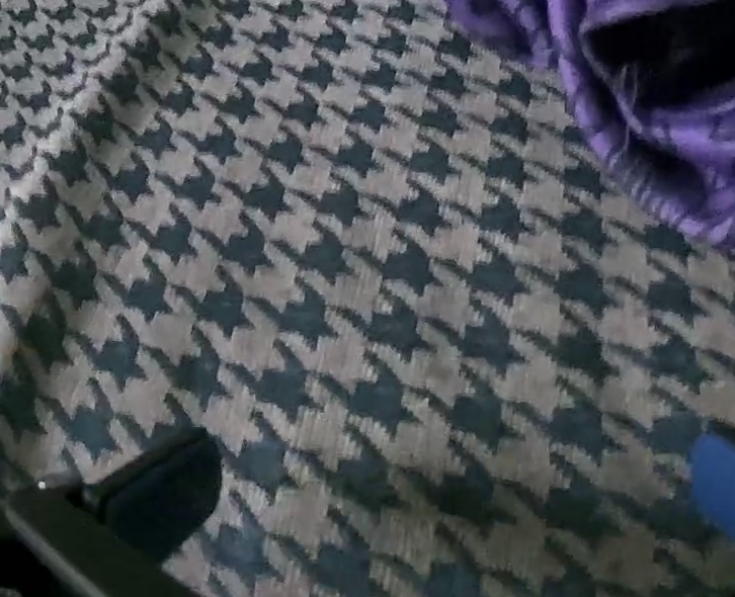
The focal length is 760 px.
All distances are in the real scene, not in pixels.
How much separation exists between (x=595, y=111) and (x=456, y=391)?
0.095 metres

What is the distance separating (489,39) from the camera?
0.809 ft

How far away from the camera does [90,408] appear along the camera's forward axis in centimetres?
19.1

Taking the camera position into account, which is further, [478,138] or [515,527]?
[478,138]

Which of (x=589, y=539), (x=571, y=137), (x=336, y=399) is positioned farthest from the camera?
(x=571, y=137)

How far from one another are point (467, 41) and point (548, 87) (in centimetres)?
4.1

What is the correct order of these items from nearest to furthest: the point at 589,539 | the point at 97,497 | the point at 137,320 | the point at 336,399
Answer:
the point at 97,497 < the point at 589,539 < the point at 336,399 < the point at 137,320

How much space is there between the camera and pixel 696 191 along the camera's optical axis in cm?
19.9

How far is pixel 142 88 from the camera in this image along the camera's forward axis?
274 millimetres

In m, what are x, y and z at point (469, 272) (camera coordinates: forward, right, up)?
(0.208, 0.028, 0.007)

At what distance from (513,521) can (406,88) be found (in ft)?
0.535

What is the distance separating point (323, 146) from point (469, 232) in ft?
0.208

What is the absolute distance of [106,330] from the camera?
0.679 ft

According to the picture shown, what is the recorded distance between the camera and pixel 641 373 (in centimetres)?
18.1

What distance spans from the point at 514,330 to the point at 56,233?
14.4cm

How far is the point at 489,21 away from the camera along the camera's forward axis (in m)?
0.241

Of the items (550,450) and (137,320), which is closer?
(550,450)

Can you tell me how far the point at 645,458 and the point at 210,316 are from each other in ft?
0.396

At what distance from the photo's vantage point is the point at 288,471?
0.175 metres

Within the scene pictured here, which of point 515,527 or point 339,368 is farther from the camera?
point 339,368

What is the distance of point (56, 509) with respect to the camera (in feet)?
0.297

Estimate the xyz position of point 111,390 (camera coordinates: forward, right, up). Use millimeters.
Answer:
(194, -69, -25)

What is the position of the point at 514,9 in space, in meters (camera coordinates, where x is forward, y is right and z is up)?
(0.230, 0.047, 0.094)
